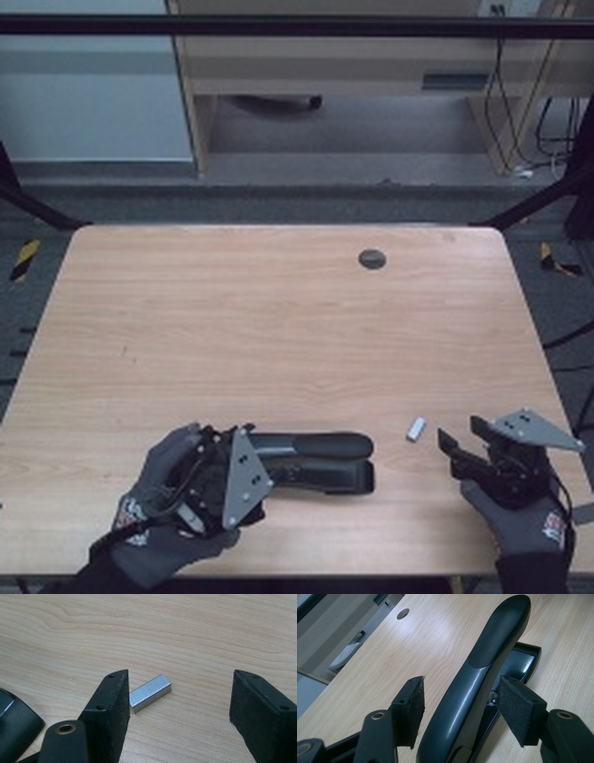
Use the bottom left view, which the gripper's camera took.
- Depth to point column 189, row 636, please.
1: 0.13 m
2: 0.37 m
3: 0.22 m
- 3: 0.22 m
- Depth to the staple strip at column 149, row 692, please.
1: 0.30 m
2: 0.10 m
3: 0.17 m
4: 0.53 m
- 3: 0.17 m
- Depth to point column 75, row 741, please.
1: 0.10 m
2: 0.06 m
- 2: 0.06 m
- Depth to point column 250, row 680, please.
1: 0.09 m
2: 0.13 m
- 1: 0.09 m
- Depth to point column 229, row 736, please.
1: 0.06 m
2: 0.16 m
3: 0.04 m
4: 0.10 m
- 2: 0.16 m
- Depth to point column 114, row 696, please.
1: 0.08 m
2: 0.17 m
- 1: 0.08 m
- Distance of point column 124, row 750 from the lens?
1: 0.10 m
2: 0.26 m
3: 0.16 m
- 3: 0.16 m
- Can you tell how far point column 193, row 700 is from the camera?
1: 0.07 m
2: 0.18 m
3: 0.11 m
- 2: 0.18 m
